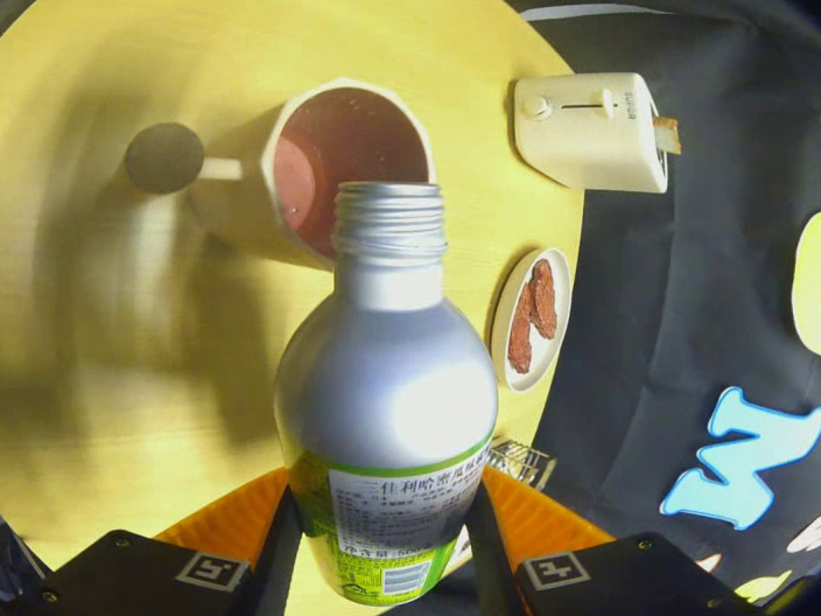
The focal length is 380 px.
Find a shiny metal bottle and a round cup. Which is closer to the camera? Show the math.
Shiny metal bottle: at (386, 386), depth ≈ 8.2 cm
Round cup: at (348, 170), depth ≈ 18.4 cm
Comparison: 8.2 < 18.4
Answer: shiny metal bottle
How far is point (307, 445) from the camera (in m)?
0.089
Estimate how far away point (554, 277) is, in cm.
47.4
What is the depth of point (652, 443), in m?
0.566
